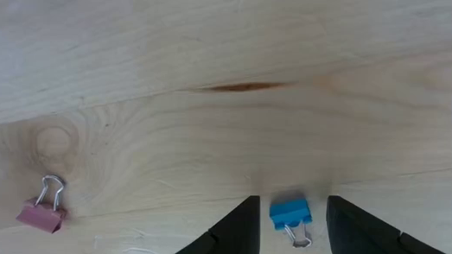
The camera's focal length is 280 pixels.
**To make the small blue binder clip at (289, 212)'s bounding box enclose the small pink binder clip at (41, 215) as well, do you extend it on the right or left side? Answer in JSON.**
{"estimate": "left"}

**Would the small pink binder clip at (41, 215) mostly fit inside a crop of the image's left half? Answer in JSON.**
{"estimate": "yes"}

